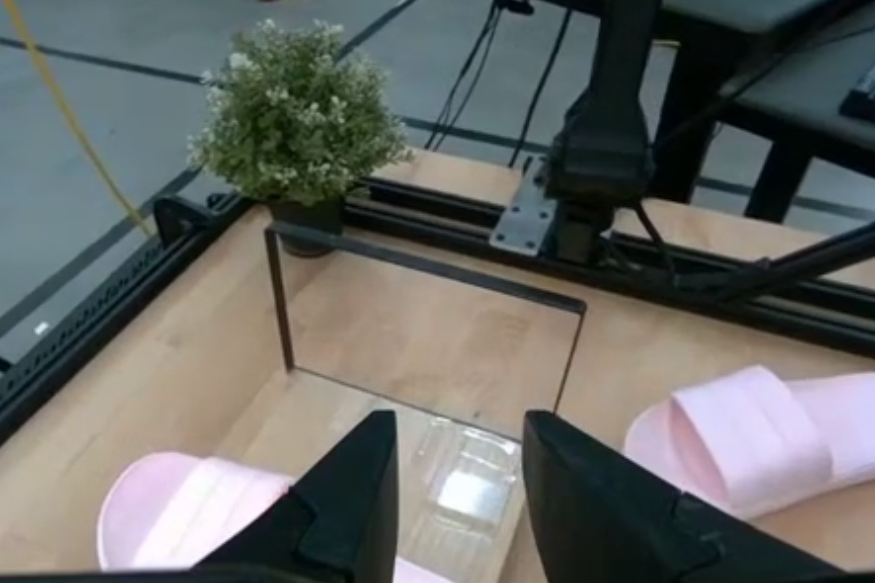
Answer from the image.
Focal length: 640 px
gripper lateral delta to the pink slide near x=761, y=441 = right: 23.3 cm
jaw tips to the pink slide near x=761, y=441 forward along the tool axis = 28.1 cm
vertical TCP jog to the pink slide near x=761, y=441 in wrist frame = down: 16.8 cm
